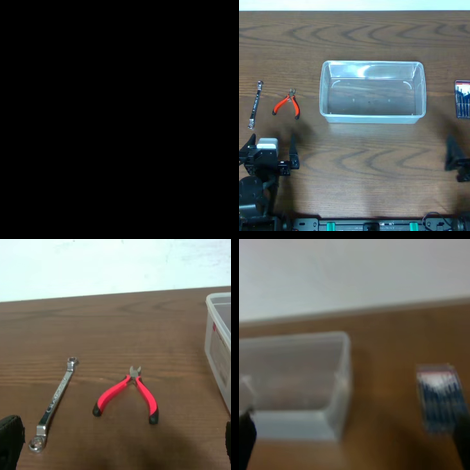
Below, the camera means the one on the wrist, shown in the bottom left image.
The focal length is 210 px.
Q: How far are you from the wrench seen at (54, 403)? Measure from the fingertips. Use centimeters. Number only.
A: 23.1
Q: How far are you from the pliers seen at (134, 373)? Measure from the fingertips. Use centimeters. Number only.
A: 23.9
